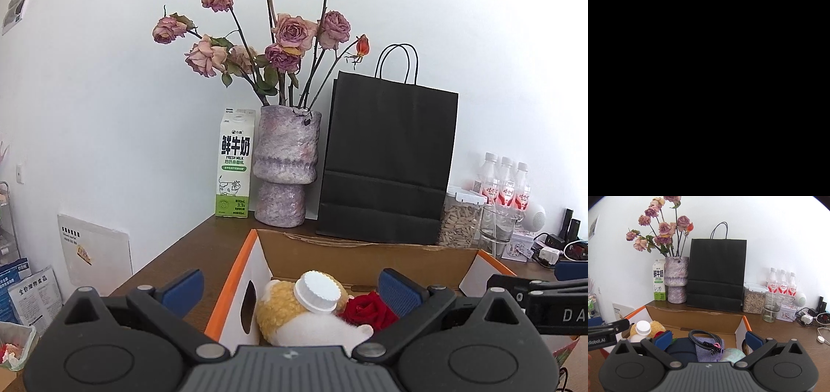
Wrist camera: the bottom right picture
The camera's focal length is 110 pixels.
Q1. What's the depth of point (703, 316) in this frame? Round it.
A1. 33cm

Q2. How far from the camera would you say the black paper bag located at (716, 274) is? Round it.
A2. 48cm

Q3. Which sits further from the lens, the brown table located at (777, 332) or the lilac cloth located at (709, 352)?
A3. the brown table

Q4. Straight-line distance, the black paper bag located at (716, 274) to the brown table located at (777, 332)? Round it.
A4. 34cm

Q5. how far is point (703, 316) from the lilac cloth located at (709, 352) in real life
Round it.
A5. 12cm

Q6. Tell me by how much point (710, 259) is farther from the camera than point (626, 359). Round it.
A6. 42cm

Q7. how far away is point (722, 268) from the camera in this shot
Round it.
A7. 46cm

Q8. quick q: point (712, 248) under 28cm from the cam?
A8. no

